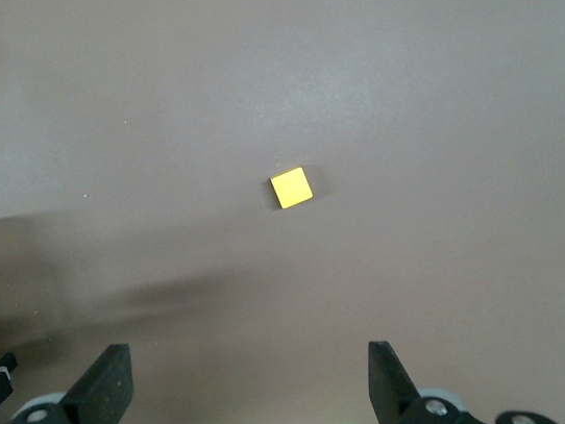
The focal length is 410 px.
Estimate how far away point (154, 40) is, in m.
0.63
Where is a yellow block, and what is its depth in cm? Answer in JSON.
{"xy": [291, 185], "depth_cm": 65.3}
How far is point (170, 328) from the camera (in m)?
0.69
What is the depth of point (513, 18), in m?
0.64
